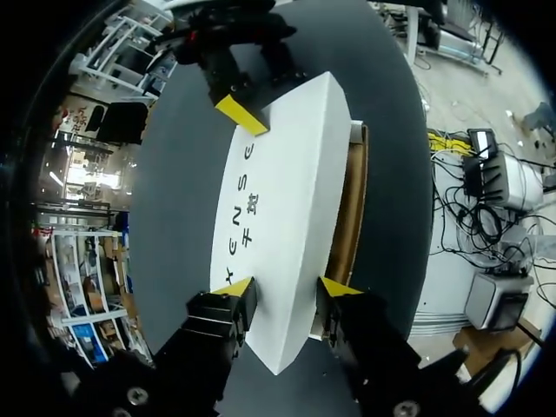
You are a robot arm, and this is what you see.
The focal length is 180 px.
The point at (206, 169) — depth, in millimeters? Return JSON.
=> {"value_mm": 270}
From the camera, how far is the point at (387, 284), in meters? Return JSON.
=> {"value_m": 0.155}
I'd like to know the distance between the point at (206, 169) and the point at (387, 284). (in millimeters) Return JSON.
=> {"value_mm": 295}
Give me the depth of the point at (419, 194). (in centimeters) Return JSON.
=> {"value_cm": 14.8}
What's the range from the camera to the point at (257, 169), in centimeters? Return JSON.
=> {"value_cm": 12.7}
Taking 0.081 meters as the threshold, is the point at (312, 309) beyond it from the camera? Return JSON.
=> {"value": true}
